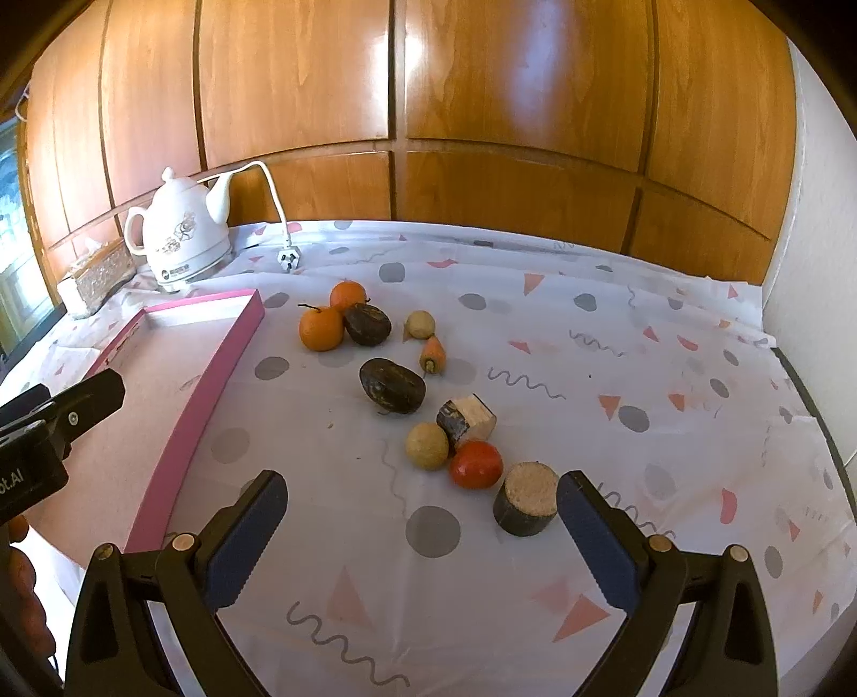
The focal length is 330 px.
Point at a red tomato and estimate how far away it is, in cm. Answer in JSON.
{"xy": [477, 463], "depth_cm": 18.1}
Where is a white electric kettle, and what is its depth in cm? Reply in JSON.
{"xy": [186, 233], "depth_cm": 36.0}
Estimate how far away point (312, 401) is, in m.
0.235
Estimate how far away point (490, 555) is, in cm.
15.5
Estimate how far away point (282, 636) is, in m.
0.114
